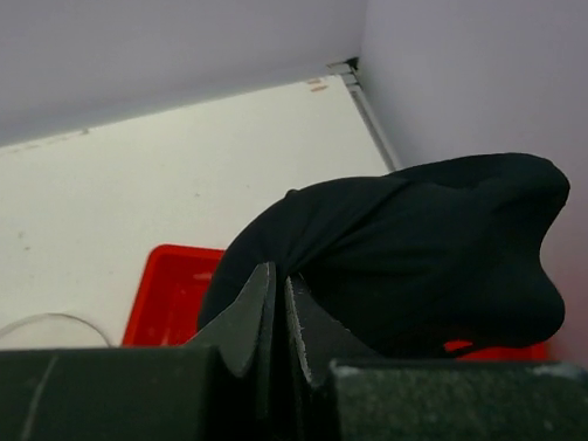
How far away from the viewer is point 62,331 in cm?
56.7

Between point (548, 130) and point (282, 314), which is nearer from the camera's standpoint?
point (282, 314)

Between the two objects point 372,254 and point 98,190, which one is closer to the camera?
point 372,254

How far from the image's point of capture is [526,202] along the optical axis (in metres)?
0.172

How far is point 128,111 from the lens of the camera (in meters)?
0.759

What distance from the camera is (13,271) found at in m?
0.609

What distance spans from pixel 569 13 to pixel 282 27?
1.502ft

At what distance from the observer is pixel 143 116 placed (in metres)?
0.752

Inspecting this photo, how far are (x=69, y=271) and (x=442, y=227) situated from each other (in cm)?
57.5

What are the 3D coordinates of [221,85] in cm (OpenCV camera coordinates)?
(-12.5, -23.2, 78.4)

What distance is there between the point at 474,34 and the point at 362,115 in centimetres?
28.0

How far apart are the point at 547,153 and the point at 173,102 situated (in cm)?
57.4

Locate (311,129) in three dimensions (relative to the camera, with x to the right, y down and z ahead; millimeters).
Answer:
(28, -146, 735)

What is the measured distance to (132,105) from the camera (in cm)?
76.1

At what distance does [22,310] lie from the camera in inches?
22.90

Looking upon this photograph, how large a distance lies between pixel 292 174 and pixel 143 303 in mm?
294

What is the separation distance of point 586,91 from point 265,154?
1.440 feet

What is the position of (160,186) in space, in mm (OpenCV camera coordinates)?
(-199, -51, 680)

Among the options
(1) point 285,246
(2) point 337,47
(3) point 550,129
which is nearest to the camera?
(1) point 285,246

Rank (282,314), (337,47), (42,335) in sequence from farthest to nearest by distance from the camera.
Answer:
(337,47) > (42,335) > (282,314)

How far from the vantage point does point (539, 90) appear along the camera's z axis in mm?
418

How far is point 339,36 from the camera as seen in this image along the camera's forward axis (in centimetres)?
77.6

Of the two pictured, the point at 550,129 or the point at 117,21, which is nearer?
the point at 550,129
